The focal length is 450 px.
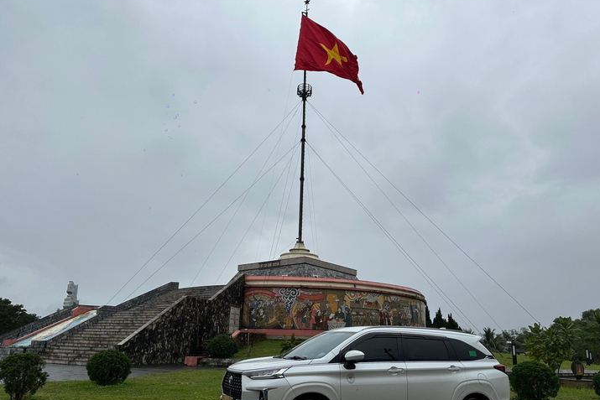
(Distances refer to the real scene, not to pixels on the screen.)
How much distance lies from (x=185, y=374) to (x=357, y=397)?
413 inches

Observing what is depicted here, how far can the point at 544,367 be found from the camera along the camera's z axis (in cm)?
1208

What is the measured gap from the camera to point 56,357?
19.6 metres

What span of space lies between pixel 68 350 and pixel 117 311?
204 inches

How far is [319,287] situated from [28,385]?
16.9 m

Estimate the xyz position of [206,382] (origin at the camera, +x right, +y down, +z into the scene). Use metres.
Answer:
(-2.79, 5.45, 13.50)

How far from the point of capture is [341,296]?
25432mm

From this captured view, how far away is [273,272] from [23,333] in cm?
1422

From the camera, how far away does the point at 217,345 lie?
2022 cm

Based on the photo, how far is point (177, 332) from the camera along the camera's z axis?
21.6 metres

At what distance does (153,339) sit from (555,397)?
15.7m

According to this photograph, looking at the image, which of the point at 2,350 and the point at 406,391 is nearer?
the point at 406,391

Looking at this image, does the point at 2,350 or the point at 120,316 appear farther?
the point at 120,316

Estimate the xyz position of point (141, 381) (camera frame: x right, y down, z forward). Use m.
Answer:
(-4.64, 5.33, 13.30)

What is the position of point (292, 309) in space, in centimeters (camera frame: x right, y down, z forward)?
(-41, 601, 2486)

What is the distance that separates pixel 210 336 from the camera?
2339 centimetres

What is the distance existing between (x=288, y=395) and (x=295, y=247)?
1001 inches

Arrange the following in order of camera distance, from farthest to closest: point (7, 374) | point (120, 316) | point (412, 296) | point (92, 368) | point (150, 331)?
point (412, 296), point (120, 316), point (150, 331), point (92, 368), point (7, 374)

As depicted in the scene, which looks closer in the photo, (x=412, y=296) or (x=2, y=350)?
(x=2, y=350)

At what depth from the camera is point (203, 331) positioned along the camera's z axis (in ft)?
75.9

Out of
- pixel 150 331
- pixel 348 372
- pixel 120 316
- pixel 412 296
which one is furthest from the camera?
pixel 412 296

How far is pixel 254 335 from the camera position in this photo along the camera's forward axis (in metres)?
23.9

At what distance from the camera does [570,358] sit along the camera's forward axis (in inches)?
710
